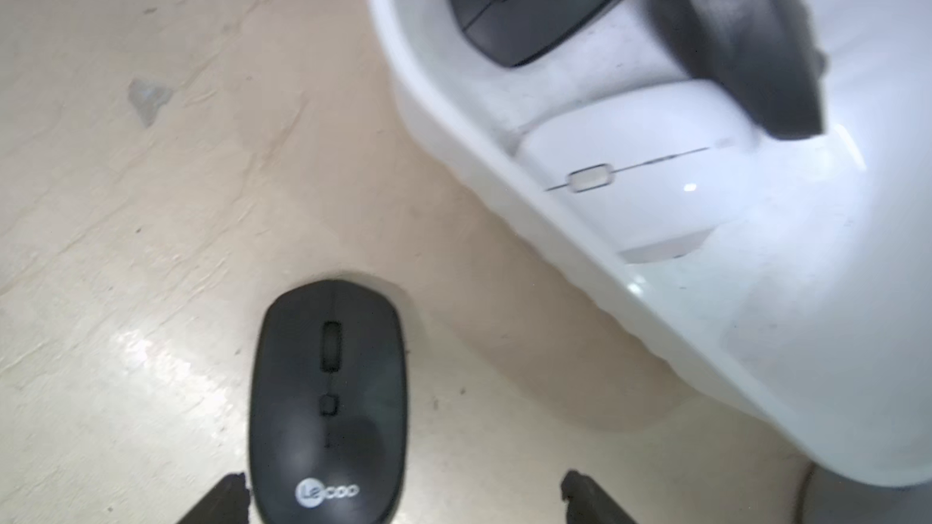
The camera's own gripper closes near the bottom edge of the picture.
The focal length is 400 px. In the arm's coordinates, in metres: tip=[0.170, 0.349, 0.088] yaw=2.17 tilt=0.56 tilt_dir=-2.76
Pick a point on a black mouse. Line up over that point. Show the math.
Black mouse: at (328, 382)
Going straight down, the gripper lands at: (390, 434)
Gap right in the picture ≈ -0.023 m
Gap up in the picture ≈ 0.017 m
Picture right, in the arm's axes = (cos(yaw), sin(yaw)) = (cos(2.17), sin(2.17)) = (-0.564, 0.826)
Picture up, in the arm's axes = (-sin(yaw), cos(yaw)) = (-0.826, -0.564)
Move = gap right * picture right + gap up * picture up = -0.023 * (-0.564, 0.826) + 0.017 * (-0.826, -0.564) = (-0.001, -0.029) m
Goal = tip + move = (0.170, 0.349) + (-0.001, -0.029) = (0.169, 0.320) m
Length of the move = sqrt((-0.001)^2 + (-0.029)^2) = 0.029 m
Lined up to begin with (within 0.02 m)? 0.029 >= 0.02, so no
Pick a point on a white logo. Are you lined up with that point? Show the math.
White logo: at (313, 491)
Going straight down, the gripper lands at: (390, 434)
Gap right in the picture ≈ -0.027 m
Gap up in the picture ≈ -0.017 m
Picture right, in the arm's axes = (cos(yaw), sin(yaw)) = (cos(2.17), sin(2.17)) = (-0.564, 0.826)
Picture up, in the arm's axes = (-sin(yaw), cos(yaw)) = (-0.826, -0.564)
Move = gap right * picture right + gap up * picture up = -0.027 * (-0.564, 0.826) + (-0.017) * (-0.826, -0.564) = (0.029, -0.013) m
Goal = tip + move = (0.170, 0.349) + (0.029, -0.013) = (0.199, 0.336) m
Length of the move = sqrt(0.029^2 + (-0.013)^2) = 0.032 m
Lined up (within 0.02 m)? 0.032 >= 0.02, so no
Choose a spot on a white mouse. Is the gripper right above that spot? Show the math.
White mouse: at (647, 158)
Going straight down, the gripper lands at: (390, 434)
Gap right in the picture ≈ 0.097 m
Gap up in the picture ≈ 0.097 m
Picture right, in the arm's axes = (cos(yaw), sin(yaw)) = (cos(2.17), sin(2.17)) = (-0.564, 0.826)
Picture up, in the arm's axes = (-sin(yaw), cos(yaw)) = (-0.826, -0.564)
Move = gap right * picture right + gap up * picture up = 0.097 * (-0.564, 0.826) + 0.097 * (-0.826, -0.564) = (-0.135, 0.025) m
Goal = tip + move = (0.170, 0.349) + (-0.135, 0.025) = (0.035, 0.374) m
Length of the move = sqrt((-0.135)^2 + 0.025^2) = 0.137 m
Lined up (within 0.02 m)? 0.137 >= 0.02, so no
